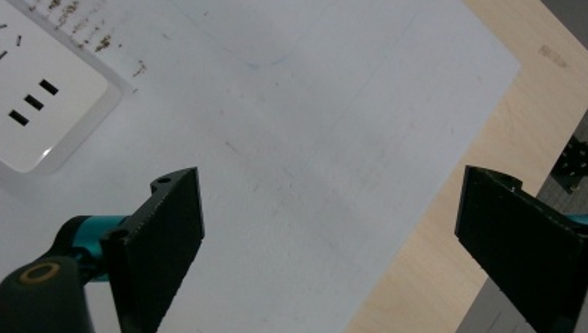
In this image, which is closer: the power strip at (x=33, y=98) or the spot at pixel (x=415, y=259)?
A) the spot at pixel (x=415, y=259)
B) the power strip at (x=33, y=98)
B)
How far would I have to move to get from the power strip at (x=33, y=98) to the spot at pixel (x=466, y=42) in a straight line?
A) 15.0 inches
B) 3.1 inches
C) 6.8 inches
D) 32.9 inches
A)
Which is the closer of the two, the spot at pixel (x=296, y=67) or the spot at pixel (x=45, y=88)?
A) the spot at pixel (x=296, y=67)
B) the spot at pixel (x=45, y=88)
B)
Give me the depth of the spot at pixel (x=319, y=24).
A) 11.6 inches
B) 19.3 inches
A)
